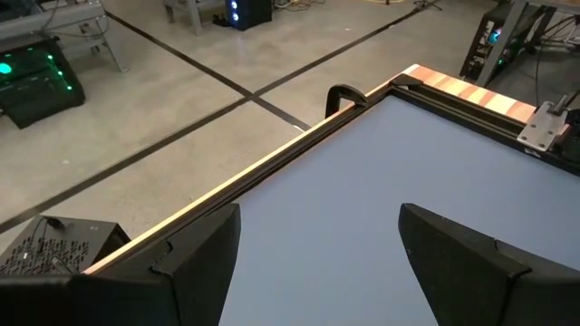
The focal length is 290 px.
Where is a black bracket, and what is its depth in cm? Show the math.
Position in the image: (341, 91)
Opposite edges: (326, 102), (361, 92)
Size in the image = √((361 - 326)² + (102 - 92)²) = 36 px
True size ≈ 8.5 cm
Distance = focal length · true size / size in the image = 290 · 8.5 / 36 = 68.5 cm
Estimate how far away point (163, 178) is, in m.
1.62
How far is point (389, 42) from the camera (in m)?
2.85
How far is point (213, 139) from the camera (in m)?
1.85
